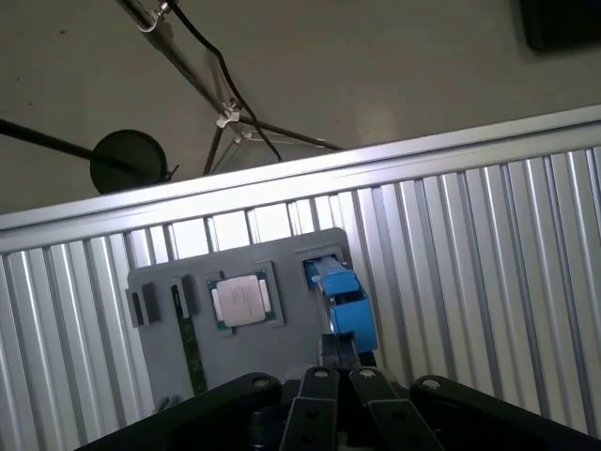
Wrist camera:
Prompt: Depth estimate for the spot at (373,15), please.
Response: About 115.5 centimeters.

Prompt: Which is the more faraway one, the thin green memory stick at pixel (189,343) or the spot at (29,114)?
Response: Farther: the spot at (29,114)

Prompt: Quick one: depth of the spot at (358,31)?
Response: I'd say 115.3 centimeters.

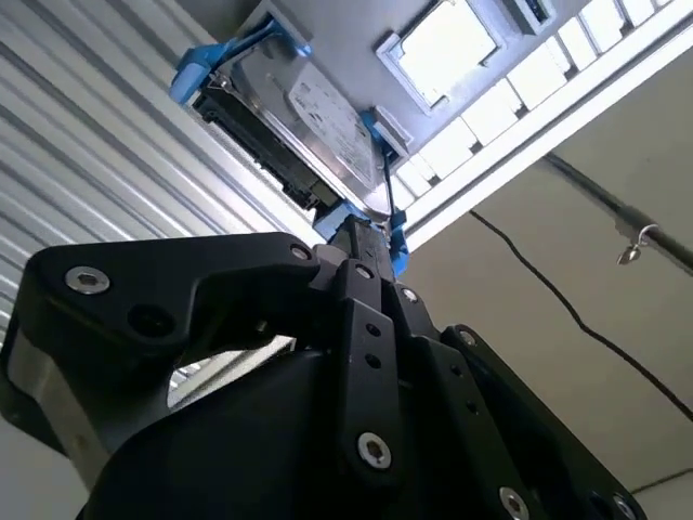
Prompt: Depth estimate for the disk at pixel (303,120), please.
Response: About 18.5 centimeters.

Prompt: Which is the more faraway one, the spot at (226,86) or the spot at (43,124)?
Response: Farther: the spot at (43,124)

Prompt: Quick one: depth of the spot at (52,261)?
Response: I'd say 7.1 centimeters.

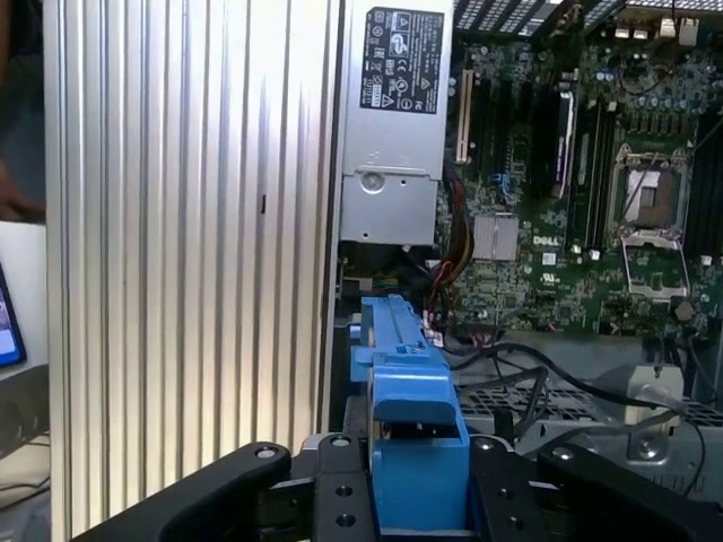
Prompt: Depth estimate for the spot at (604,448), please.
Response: About 37.6 centimeters.

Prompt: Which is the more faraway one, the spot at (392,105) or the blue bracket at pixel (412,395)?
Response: Farther: the spot at (392,105)

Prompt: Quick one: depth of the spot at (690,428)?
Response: I'd say 38.9 centimeters.

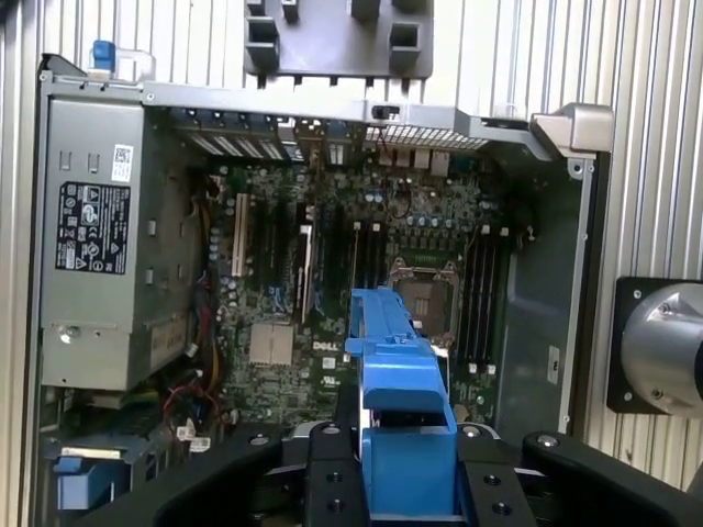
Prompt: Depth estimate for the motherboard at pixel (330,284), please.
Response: About 46.5 centimeters.

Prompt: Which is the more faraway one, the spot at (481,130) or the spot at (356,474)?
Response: Farther: the spot at (481,130)

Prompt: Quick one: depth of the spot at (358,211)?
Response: I'd say 46.2 centimeters.

